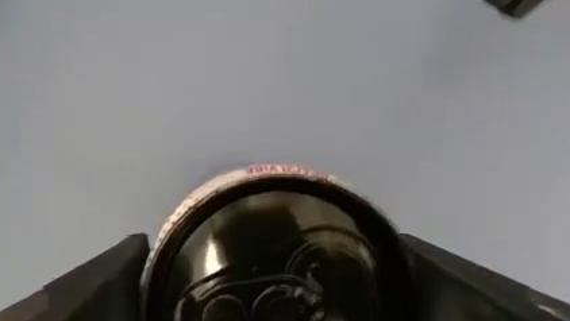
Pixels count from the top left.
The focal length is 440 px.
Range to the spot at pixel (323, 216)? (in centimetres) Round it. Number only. 9
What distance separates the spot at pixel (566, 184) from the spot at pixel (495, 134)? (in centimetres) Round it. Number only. 6
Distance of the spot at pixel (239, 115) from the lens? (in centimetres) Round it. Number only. 24
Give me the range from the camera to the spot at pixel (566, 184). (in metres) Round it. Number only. 0.28
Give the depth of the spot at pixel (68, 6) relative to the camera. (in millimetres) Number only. 222
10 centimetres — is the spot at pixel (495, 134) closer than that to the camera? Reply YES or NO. NO.
